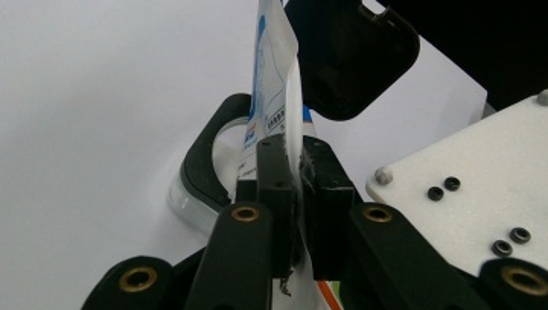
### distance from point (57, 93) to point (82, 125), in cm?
About 3.2 cm.

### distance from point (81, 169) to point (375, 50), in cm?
About 20.8 cm.

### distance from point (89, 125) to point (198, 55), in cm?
About 11.8 cm.

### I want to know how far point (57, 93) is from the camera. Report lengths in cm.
About 23.9 cm.

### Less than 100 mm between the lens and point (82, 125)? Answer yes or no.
No.

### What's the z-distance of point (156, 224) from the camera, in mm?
About 235 mm.

